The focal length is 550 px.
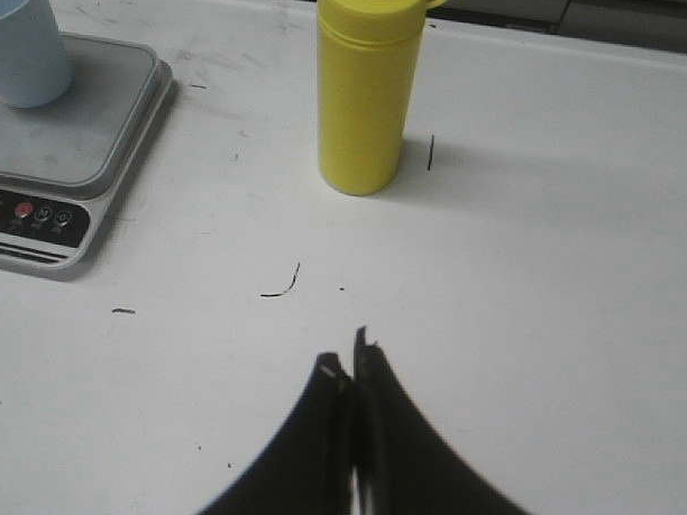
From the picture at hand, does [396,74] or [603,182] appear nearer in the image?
[396,74]

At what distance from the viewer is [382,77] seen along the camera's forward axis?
0.336 metres

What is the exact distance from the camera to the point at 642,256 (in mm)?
406

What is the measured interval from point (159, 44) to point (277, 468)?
0.505 meters

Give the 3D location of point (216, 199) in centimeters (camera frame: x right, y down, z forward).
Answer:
(-9.7, -4.4, 41.9)

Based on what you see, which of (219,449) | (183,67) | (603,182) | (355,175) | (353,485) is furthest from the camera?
(183,67)

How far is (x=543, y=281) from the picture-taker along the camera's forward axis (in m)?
0.394

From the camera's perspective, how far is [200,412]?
34.2 centimetres

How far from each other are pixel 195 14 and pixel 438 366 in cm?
39.6

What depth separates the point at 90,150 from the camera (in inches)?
15.44

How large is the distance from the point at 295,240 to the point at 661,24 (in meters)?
0.390

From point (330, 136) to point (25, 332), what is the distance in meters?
0.241

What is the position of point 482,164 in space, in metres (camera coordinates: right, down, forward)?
(0.112, -0.075, 0.445)

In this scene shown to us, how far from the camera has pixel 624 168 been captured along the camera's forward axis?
44.7cm

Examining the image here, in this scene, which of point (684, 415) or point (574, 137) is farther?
point (574, 137)

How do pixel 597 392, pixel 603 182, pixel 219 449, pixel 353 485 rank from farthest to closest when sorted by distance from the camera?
pixel 603 182 → pixel 597 392 → pixel 219 449 → pixel 353 485

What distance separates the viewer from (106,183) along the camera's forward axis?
392 mm

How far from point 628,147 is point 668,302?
0.140 metres

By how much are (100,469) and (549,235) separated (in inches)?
13.23

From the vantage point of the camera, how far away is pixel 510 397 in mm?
352

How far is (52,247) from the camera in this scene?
371mm

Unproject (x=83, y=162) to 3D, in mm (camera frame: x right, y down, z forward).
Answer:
(-182, -67, 387)

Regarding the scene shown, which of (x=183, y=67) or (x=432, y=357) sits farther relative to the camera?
(x=183, y=67)
